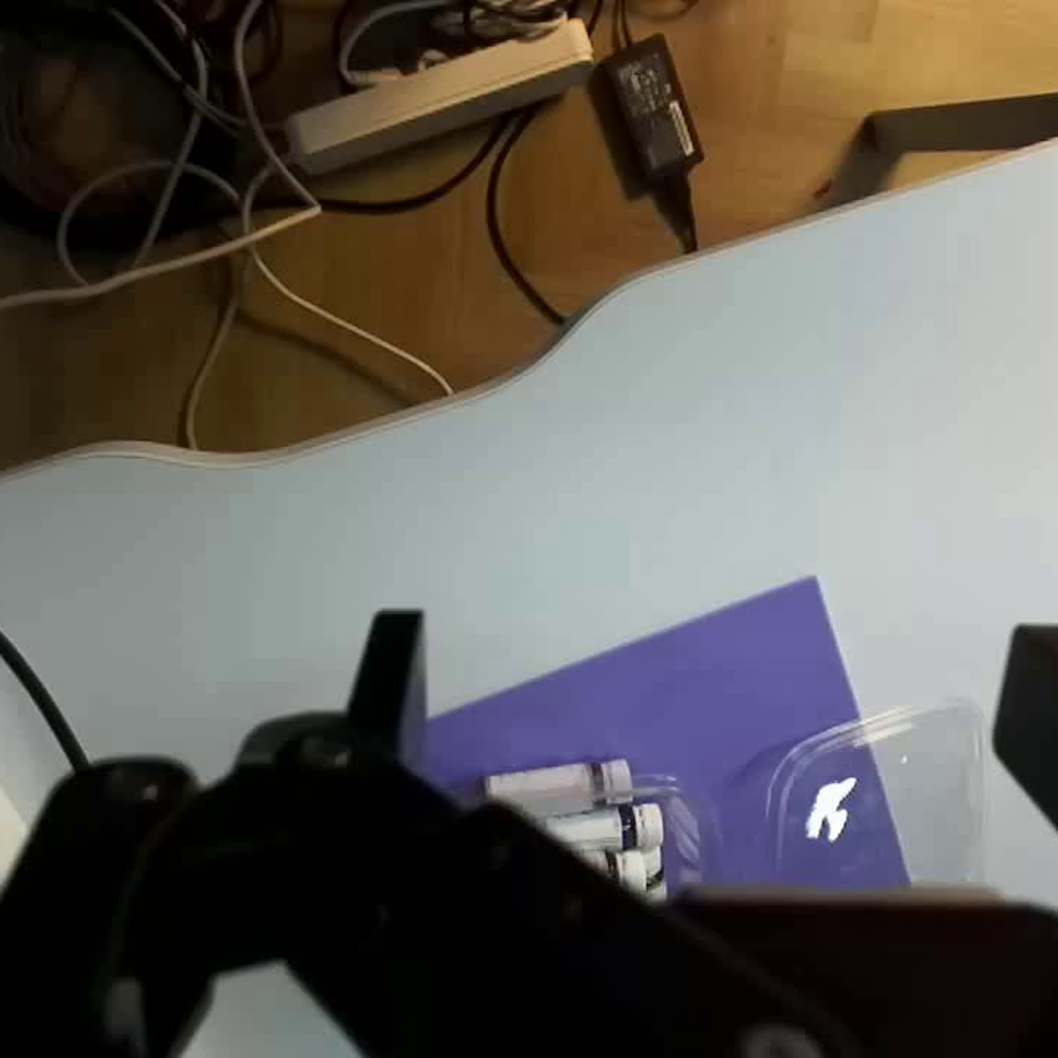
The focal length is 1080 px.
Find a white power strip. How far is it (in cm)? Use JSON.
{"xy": [507, 75], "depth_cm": 105.3}
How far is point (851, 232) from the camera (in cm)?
50.2
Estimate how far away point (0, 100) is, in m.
1.083
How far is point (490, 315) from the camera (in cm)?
118.1
